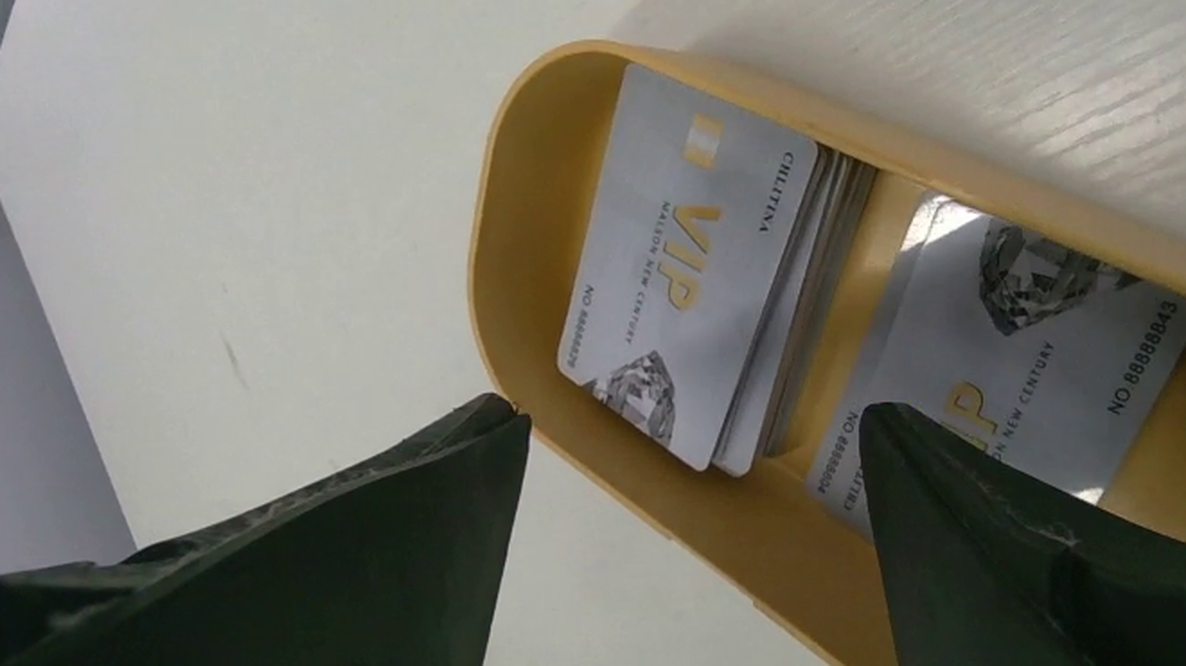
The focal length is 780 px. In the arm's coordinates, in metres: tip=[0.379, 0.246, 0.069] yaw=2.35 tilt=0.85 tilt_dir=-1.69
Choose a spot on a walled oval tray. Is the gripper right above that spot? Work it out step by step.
Walled oval tray: at (505, 259)
Going straight down, the gripper lands at: (788, 372)
Error right in the picture ≈ -0.078 m
Error up in the picture ≈ 0.021 m
Picture right, in the arm's axes = (cos(yaw), sin(yaw)) = (cos(2.35), sin(2.35)) = (-0.703, 0.711)
Picture up, in the arm's axes = (-sin(yaw), cos(yaw)) = (-0.711, -0.703)
Move = error right * picture right + error up * picture up = -0.078 * (-0.703, 0.711) + 0.021 * (-0.711, -0.703) = (0.040, -0.070) m
Target = tip + move = (0.379, 0.246) + (0.040, -0.070) = (0.419, 0.176) m
Distance to move = sqrt(0.040^2 + (-0.070)^2) = 0.081 m
Lined up (within 0.02 m)? 0.081 >= 0.02, so no
